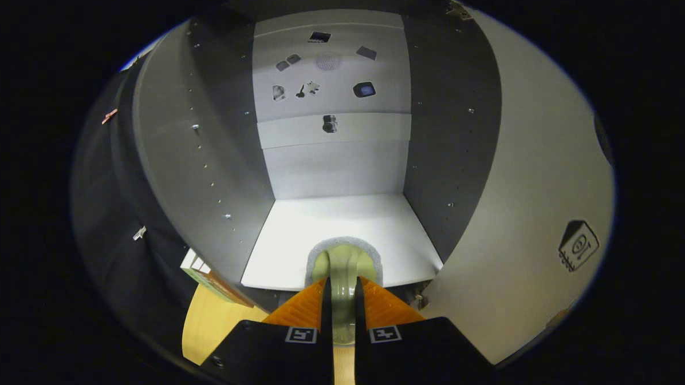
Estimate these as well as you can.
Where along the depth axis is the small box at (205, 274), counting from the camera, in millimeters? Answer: 316 mm
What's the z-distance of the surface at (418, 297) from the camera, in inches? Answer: 12.3 in
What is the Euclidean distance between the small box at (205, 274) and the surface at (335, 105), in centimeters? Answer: 54.0 cm
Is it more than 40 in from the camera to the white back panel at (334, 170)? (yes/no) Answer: no
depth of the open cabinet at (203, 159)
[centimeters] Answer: 20.1 cm
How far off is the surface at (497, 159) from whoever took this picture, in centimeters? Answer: 13.7 cm
